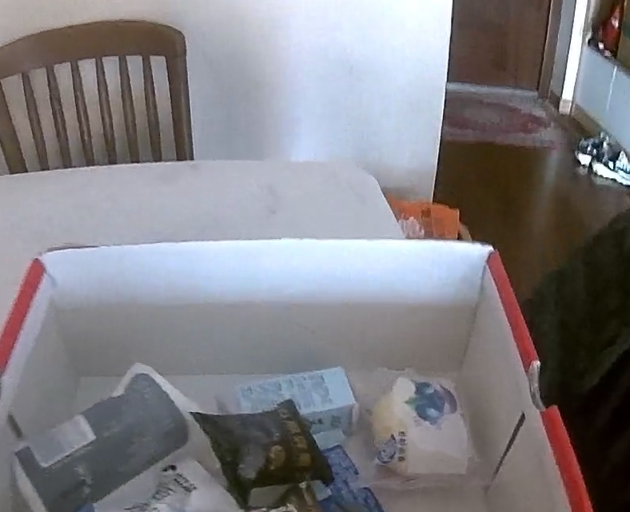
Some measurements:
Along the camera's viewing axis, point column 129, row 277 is 35 cm out.
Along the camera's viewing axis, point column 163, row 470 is 29 cm out.
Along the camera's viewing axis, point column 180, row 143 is 124 cm out.
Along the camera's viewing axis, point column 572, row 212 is 213 cm out.
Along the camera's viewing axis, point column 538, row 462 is 26 cm out.
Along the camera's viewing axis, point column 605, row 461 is 63 cm out.
